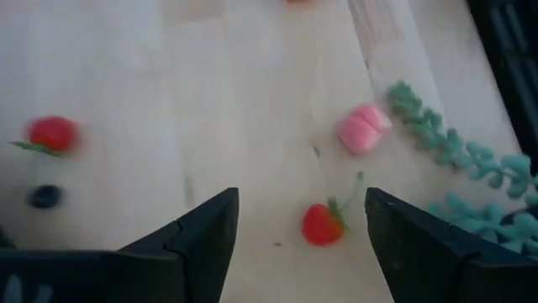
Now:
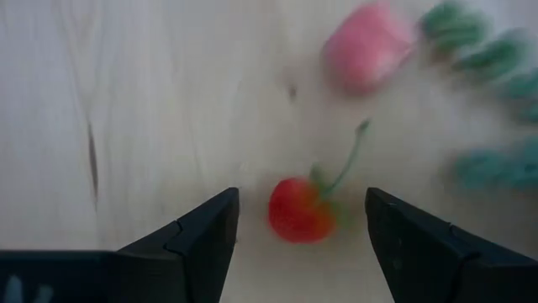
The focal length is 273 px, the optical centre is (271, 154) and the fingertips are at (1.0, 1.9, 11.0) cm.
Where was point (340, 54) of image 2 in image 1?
[346, 131]
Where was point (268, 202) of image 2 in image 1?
[302, 218]
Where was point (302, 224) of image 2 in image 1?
[324, 232]
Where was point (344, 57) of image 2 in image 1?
[349, 133]
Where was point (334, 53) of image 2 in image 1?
[343, 130]
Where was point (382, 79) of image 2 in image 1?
[372, 147]
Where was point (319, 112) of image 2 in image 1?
[333, 164]
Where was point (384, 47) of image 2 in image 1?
[373, 129]
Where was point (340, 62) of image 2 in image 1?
[347, 136]
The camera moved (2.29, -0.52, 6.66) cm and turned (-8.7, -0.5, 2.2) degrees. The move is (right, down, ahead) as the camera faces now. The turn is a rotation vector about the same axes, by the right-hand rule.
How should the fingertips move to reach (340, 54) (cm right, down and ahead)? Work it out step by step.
In image 1: (346, 131)
Lens distortion: small
Corrected for the turn = (346, 131) rotated by (8.7, 0.5, -2.2) degrees = (349, 85)
Parallax in y = 85 − 54 = 31 px
Pixels from centre = 85 − 154 = -69 px
Depth = (focal length × move down − pixels from centre × move ahead) / parallax = (273 × (-0.52) − (-69) × 6.66) / 31 = (-141.96 − (-459.54)) / 31 = 317.58 / 31 = 10.2 cm
Right of the camera = (x − centre x) × depth / focal length = (340 − 271) × 10.2 / 273 = 2.6 cm
Down from the camera = (y − centre y) × depth / focal length = (54 − 154) × 10.2 / 273 = -3.7 cm
Offset = (right, down, depth) − fingertips = (2.6, -3.7, 10.2) − (1.0, 1.9, 11.0) = (1.6, -5.6, -0.8) cm
Between the fingers? no
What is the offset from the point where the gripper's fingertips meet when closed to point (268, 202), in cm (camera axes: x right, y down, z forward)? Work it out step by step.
In image 1: (302, 218)
Lens distortion: small
Corrected for the turn = (302, 218) rotated by (8.7, 0.5, -2.2) degrees = (305, 174)
Parallax in x = 305 − 268 = 37 px
Pixels from centre = 305 − 271 = 34 px
Depth = (focal length × move right − pixels from centre × move ahead) / parallax = (273 × 2.29 − 34 × 6.66) / 37 = (625.17 − 226.44) / 37 = 398.73 / 37 = 10.8 cm
Right of the camera = (x − centre x) × depth / focal length = (268 − 271) × 10.8 / 273 = -0.1 cm
Down from the camera = (y − centre y) × depth / focal length = (202 − 154) × 10.8 / 273 = 1.9 cm
Offset = (right, down, depth) − fingertips = (-0.1, 1.9, 10.8) − (1.0, 1.9, 11.0) = (-1.1, 0.0, -0.2) cm
Between the fingers? yes
